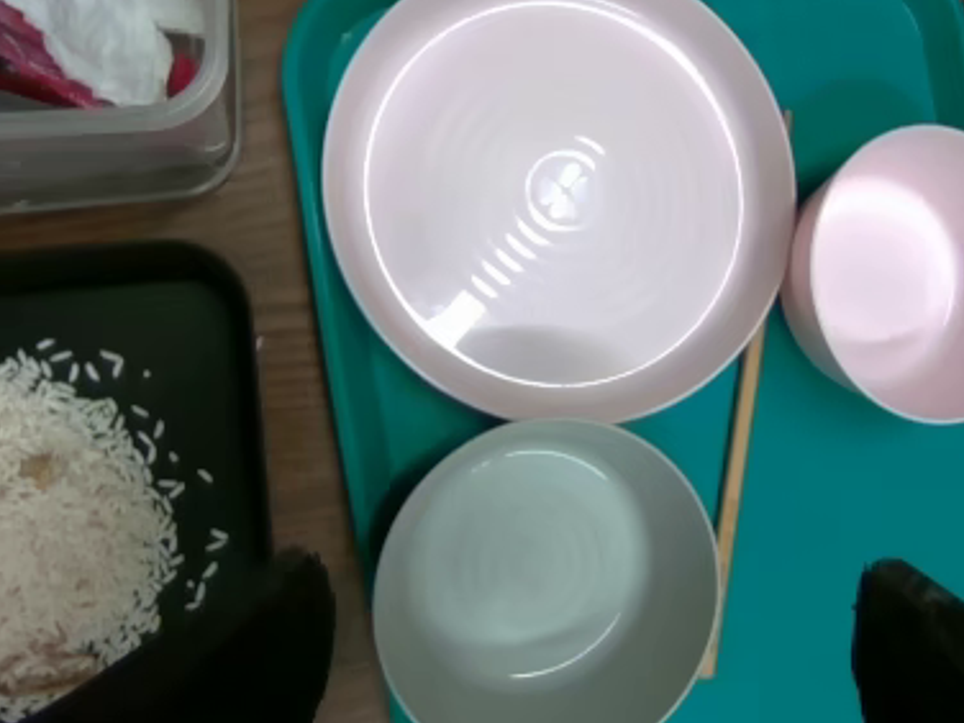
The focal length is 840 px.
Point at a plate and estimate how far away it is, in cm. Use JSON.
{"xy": [557, 162], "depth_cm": 33.6}
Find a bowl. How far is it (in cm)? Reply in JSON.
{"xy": [921, 260], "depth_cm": 37.8}
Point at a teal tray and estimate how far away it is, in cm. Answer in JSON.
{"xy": [837, 1], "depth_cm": 37.9}
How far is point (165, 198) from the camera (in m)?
0.294
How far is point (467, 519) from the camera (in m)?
0.312
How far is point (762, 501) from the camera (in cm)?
35.5
